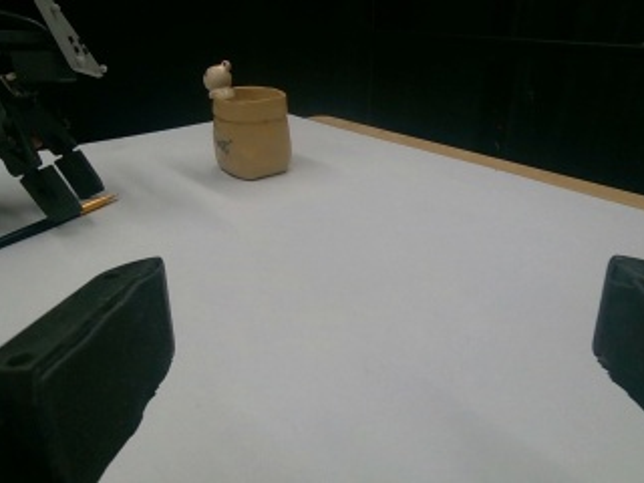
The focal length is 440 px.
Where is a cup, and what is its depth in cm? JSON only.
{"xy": [250, 129], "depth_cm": 41.2}
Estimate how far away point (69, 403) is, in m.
0.06
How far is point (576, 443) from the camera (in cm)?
17.5
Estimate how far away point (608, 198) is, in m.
0.45
